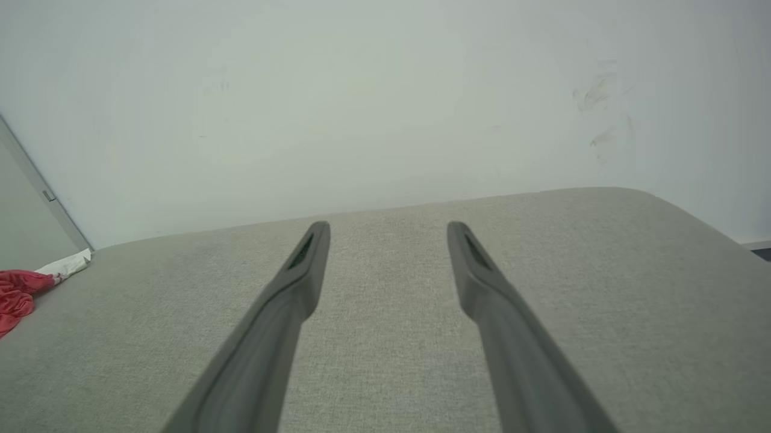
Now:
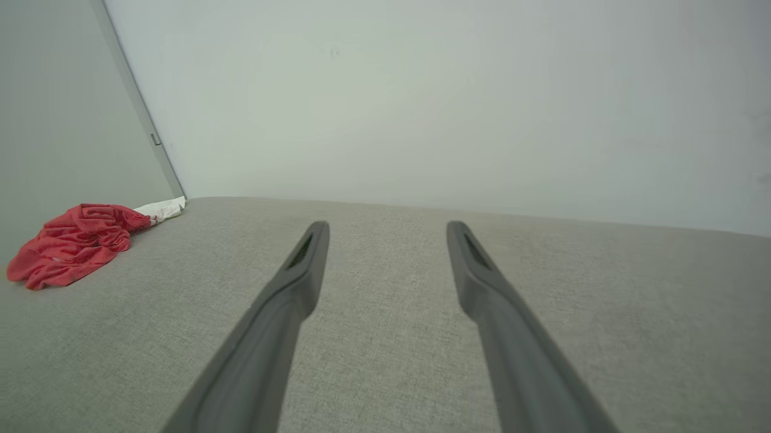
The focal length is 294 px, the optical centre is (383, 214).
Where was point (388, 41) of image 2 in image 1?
[273, 69]
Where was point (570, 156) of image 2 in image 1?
[448, 149]
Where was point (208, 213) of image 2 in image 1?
[117, 260]
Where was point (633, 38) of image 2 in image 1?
[473, 47]
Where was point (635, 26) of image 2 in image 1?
[472, 37]
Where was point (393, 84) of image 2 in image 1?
[286, 107]
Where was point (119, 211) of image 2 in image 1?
[16, 276]
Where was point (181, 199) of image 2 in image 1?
[85, 252]
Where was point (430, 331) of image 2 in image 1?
[326, 313]
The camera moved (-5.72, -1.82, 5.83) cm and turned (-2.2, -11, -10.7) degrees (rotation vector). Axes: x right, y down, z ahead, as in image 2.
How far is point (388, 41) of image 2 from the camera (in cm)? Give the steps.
Same point in image 1: (273, 69)
Lens distortion: small
With the camera's turn undone = (273, 69) rotated by (2.2, 11, 10.7) degrees = (360, 49)
Parallax in x = 360 − 388 = -28 px
Pixels from centre = 360 − 383 = -23 px
Depth = (focal length × move right − pixels from centre × move ahead) ÷ parallax = (294 × (-5.72) − (-23) × 5.83) ÷ (-28) = (-1681.68 − (-134.09)) ÷ (-28) = -1547.59 ÷ (-28) = 55.3 cm
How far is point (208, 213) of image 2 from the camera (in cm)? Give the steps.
Same point in image 1: (117, 260)
Lens distortion: too large to triangulate
Estimated depth ≈ 55.1 cm
